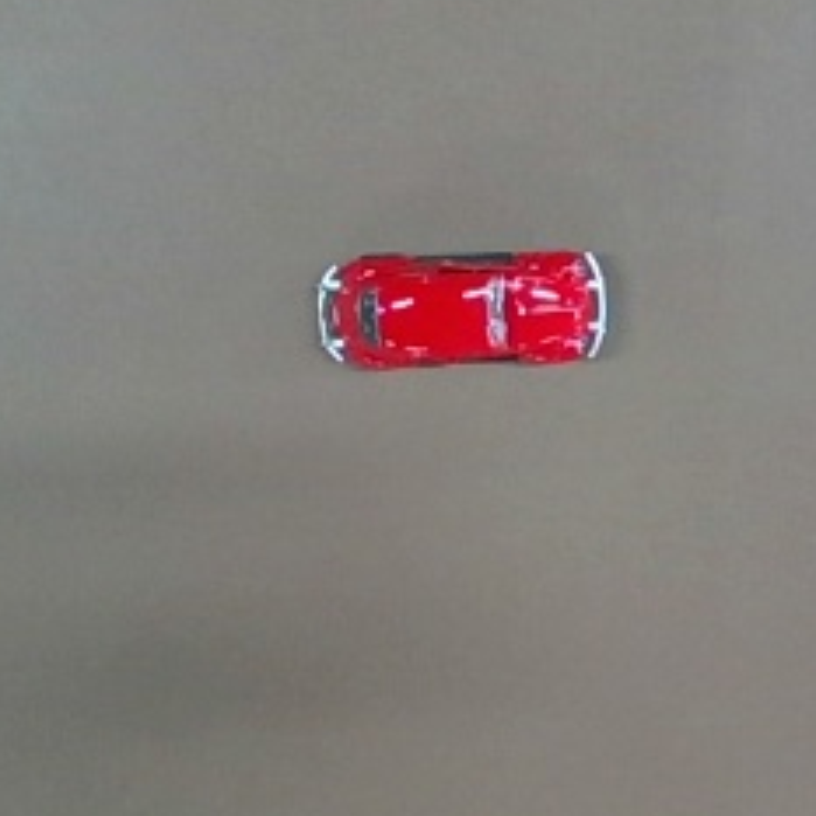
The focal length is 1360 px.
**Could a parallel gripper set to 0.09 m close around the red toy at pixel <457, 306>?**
Yes

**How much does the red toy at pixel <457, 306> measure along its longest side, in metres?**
0.118

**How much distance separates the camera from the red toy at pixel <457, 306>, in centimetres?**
53.7

